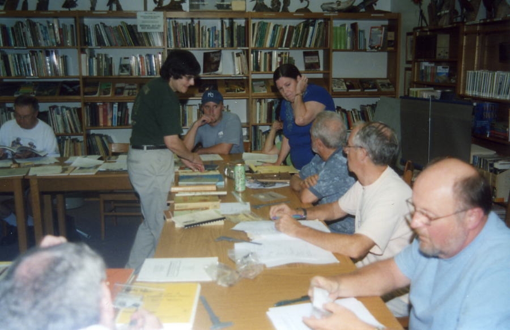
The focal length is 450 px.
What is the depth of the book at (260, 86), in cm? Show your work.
Opposite edges: (251, 86), (267, 86)
True span ≈ 18.9 cm
Span in the image = 267 - 251 = 16 px
Distance from the camera = focal length × true span / span in the image = 450 × 18.9 / 16 = 531.6 cm
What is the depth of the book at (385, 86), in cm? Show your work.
Opposite edges: (377, 85), (394, 85)
True span ≈ 22.3 cm
Span in the image = 394 - 377 = 17 px
Distance from the camera = focal length × true span / span in the image = 450 × 22.3 / 17 = 590.3 cm
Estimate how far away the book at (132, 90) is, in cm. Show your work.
Opposite edges: (124, 88), (139, 88)
True span ≈ 18.7 cm
Span in the image = 139 - 124 = 15 px
Distance from the camera = focal length × true span / span in the image = 450 × 18.7 / 15 = 561.0 cm
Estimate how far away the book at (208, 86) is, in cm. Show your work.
Opposite edges: (197, 87), (217, 83)
True span ≈ 25.0 cm
Span in the image = √((217 - 197)² + (87 - 83)²) = 20 px
Distance from the camera = focal length × true span / span in the image = 450 × 25.0 / 20 = 562.5 cm
